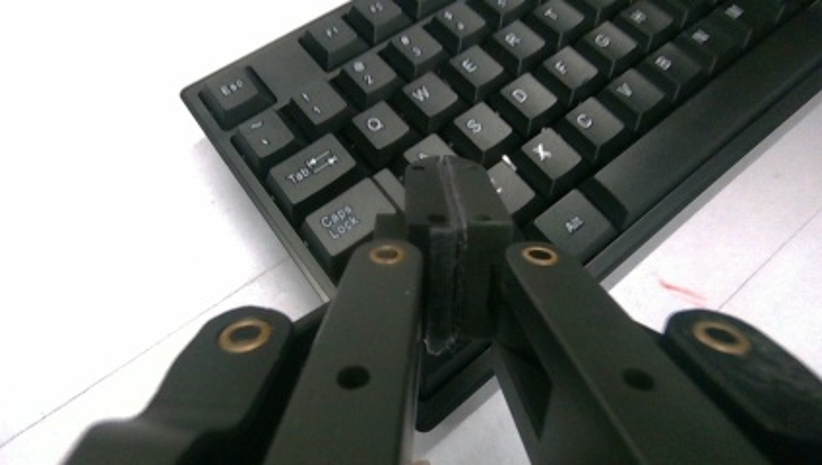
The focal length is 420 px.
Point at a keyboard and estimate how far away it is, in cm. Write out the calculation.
Location: (605, 99)
Opposite edges: (226, 159), (789, 115)
Apparent span = sqrt((789 - 226)**2 + (159 - 115)**2) = 565 px
Physical span ~ 17.6 cm
Depth = focal length * physical span / apparent span = 420 * 17.6 / 565 = 13.1 cm
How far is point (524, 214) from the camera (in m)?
0.12
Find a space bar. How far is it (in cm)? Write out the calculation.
Location: (658, 161)
Opposite edges: (697, 93), (732, 134)
Apparent span = sqrt((732 - 697)**2 + (134 - 93)**2) = 54 px
Physical span ~ 1.7 cm
Depth = focal length * physical span / apparent span = 420 * 1.7 / 54 = 13.2 cm
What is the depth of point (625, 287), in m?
0.12
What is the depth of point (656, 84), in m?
0.13
